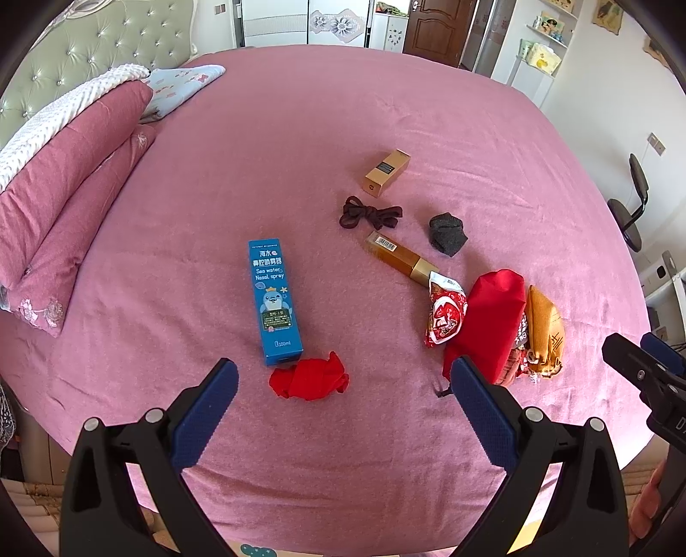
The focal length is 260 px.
**Question:** Distance from camera to the point at (237, 328): does it exceed 0.83 metres?
(a) No
(b) Yes
**Answer:** (a) No

**Question:** From the red wrapper at (310, 379), how far is the point at (462, 259)?
(a) 1.301 metres
(b) 0.154 metres
(c) 0.314 metres
(d) 0.639 metres
**Answer:** (c) 0.314 metres

**Question:** In this photo, does the point at (482, 328) lie less than 0.5 metres from the point the shot was taken from?
(a) Yes
(b) No
**Answer:** (a) Yes

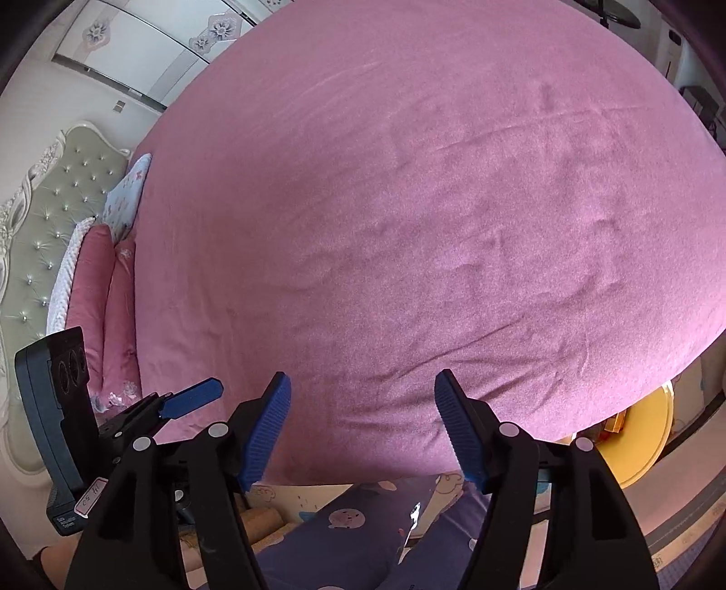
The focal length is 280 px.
**Question:** Distance from camera to the point at (321, 272): does it exceed 0.7 metres?
(a) Yes
(b) No
**Answer:** (b) No

**Question:** From the point at (400, 129), how far is the point at (403, 356)?
(a) 1.007 metres
(b) 0.572 metres
(c) 0.325 metres
(d) 0.184 metres
**Answer:** (c) 0.325 metres

**Question:** In this photo, does the point at (293, 281) lie less than 0.2 metres from the point the shot was taken from?
(a) No
(b) Yes
**Answer:** (a) No

